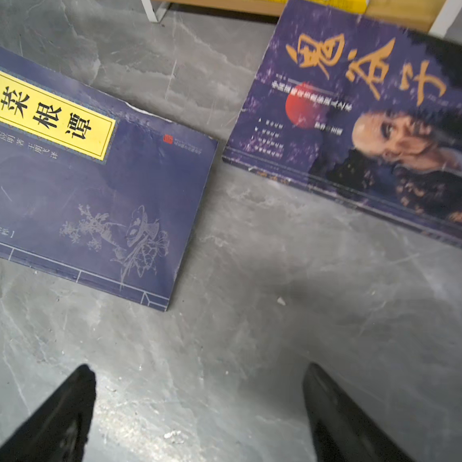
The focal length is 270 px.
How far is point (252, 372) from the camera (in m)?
0.189
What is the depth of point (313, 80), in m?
0.232
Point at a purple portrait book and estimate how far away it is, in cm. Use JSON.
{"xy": [398, 127], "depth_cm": 20.9}
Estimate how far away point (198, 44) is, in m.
0.304
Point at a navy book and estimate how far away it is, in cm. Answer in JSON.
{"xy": [63, 189], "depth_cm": 20.2}
